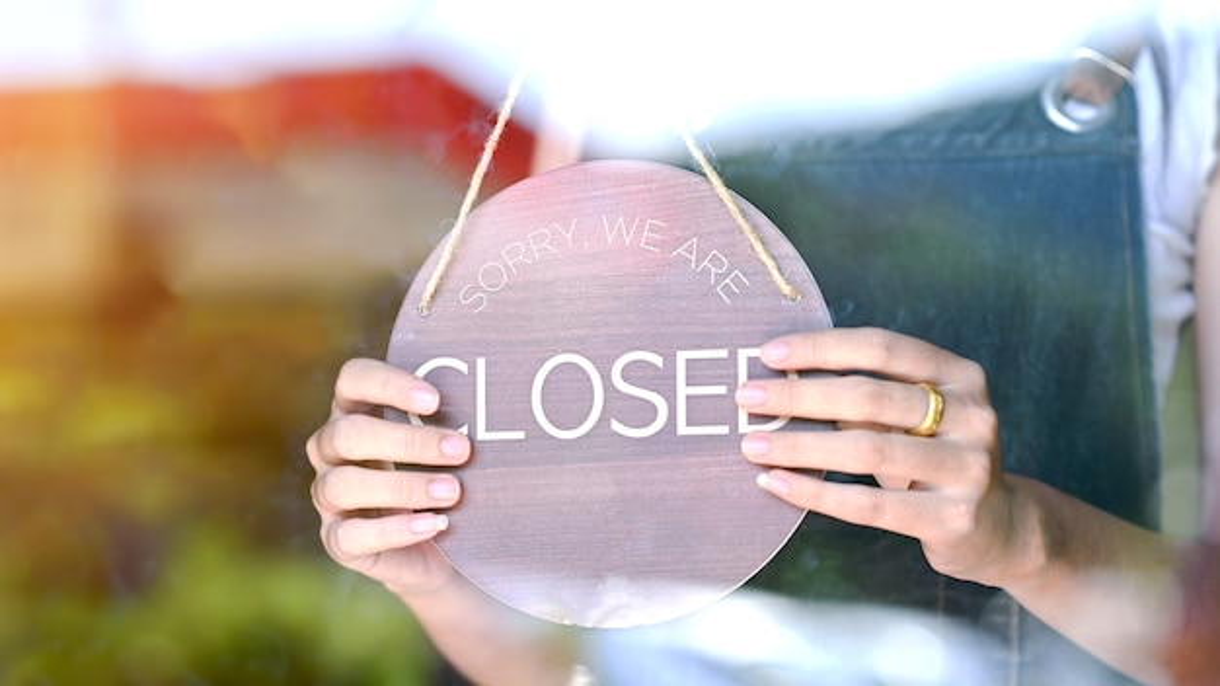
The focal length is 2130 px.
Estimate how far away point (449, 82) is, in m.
1.08
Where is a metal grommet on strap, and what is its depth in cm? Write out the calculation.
Position in the image: (1072, 110)
Edges: (1043, 96), (1105, 123)
Size in the image = sqrt((1105 - 1043)^2 + (123 - 96)^2) = 68 px
Physical size ≈ 3.4 cm
Distance from the camera = focal length * physical size / size in the image = 2130 * 3.4 / 68 = 106.5 cm
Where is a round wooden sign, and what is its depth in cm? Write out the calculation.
Position in the image: (607, 390)
Edges: (607, 164), (610, 624)
Size in the image = sqrt((610 - 607)^2 + (624 - 164)^2) = 460 px
Physical size ≈ 20.2 cm
Distance from the camera = focal length * physical size / size in the image = 2130 * 20.2 / 460 = 93.5 cm
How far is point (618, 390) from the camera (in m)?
0.94
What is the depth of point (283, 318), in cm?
109.4
